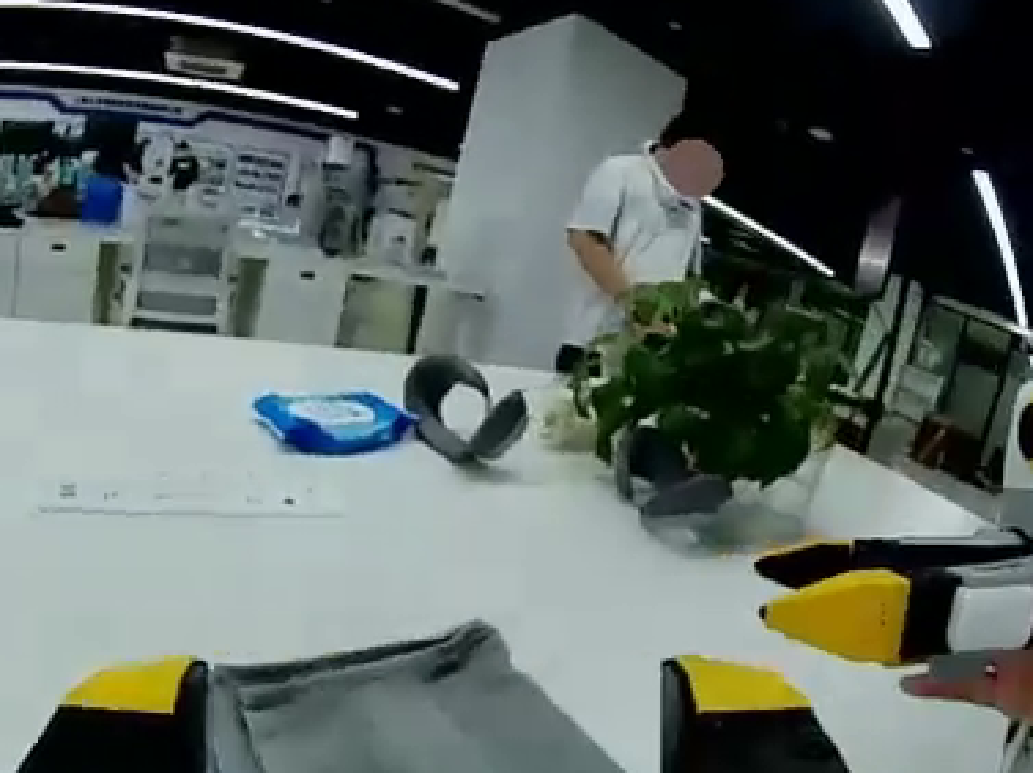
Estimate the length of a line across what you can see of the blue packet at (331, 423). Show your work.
True size ≈ 18.6 cm
Edge pixels: (261, 423), (412, 423)
Size in pixels = 412 - 261 = 151 px
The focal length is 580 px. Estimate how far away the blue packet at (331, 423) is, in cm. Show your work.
Distance from the camera = focal length * true size / size in pixels = 580 * 18.6 / 151 = 71.4 cm
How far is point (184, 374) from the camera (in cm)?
77.0
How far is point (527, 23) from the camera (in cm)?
363.7
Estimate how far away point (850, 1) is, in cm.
197.3
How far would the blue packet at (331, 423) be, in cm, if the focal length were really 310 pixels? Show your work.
Distance from the camera = focal length * true size / size in pixels = 310 * 18.6 / 151 = 38.2 cm
